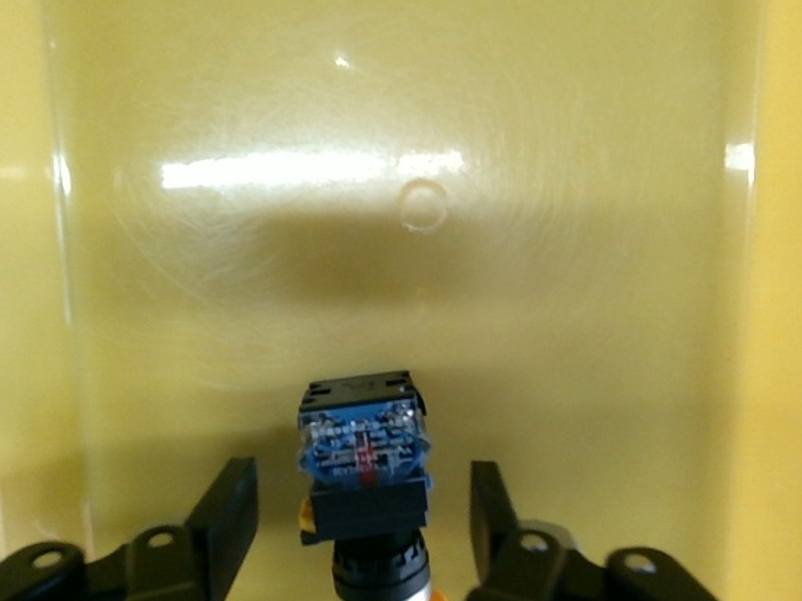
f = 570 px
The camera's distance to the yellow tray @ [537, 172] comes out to 17.5 centimeters.
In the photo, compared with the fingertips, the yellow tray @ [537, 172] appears higher.
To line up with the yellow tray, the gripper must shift right.
